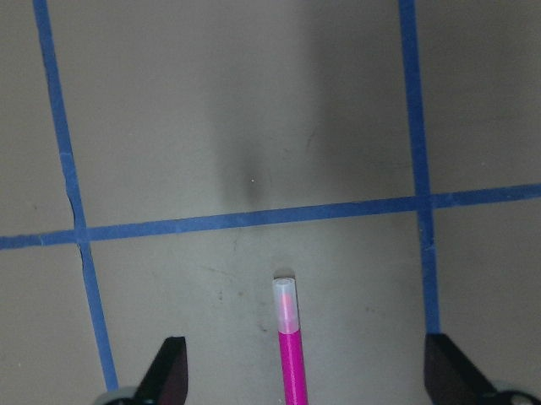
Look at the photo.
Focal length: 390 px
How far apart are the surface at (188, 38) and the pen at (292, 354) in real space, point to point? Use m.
0.235m.
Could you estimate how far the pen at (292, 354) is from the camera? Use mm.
282mm.
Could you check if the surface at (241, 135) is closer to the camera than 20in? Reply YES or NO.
YES.
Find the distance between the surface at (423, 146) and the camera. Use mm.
269mm.
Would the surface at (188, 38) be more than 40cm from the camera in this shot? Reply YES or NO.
NO.
